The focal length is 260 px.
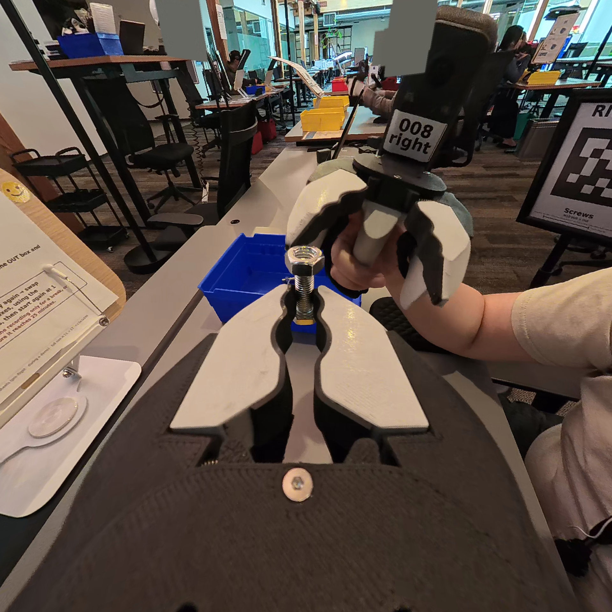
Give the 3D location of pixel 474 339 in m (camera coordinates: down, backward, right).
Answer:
(0.051, -0.391, 0.257)

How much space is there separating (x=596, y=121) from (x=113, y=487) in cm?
94.8

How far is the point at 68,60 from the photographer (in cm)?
159.4

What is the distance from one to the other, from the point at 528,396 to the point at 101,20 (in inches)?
121.06

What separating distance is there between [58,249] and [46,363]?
0.150 m

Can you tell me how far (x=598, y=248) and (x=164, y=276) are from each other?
8.707ft

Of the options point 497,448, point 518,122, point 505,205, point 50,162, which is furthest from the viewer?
point 518,122

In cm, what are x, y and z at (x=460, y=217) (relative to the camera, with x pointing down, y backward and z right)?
(-5.6, -16.2, 9.7)

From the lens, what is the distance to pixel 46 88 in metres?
3.810

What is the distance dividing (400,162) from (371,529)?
0.766ft

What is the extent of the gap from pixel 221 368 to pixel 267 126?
5774 mm

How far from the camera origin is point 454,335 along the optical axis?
38.4 cm

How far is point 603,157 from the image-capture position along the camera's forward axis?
57.6cm

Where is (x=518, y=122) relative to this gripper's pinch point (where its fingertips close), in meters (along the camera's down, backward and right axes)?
(-2.566, -3.453, 2.977)

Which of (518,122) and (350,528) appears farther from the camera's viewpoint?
(518,122)

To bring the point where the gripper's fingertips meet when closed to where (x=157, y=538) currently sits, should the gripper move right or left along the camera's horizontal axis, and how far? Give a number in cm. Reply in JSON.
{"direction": "left", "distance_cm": 2.5}

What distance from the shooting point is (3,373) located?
0.910 ft

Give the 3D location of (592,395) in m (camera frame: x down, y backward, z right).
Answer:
(0.104, -0.299, 0.333)

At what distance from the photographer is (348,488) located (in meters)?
0.049

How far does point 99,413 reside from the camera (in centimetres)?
40.5

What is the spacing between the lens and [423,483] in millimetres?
50

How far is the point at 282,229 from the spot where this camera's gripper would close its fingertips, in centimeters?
74.3

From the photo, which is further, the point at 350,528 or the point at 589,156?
the point at 589,156

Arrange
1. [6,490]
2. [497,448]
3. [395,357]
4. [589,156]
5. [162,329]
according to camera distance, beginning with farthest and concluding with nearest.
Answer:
1. [589,156]
2. [162,329]
3. [6,490]
4. [395,357]
5. [497,448]

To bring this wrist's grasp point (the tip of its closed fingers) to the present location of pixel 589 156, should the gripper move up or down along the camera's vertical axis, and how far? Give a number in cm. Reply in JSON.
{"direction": "up", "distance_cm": 33.6}

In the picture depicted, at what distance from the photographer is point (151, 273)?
76.48 inches

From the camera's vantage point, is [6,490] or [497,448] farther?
[6,490]
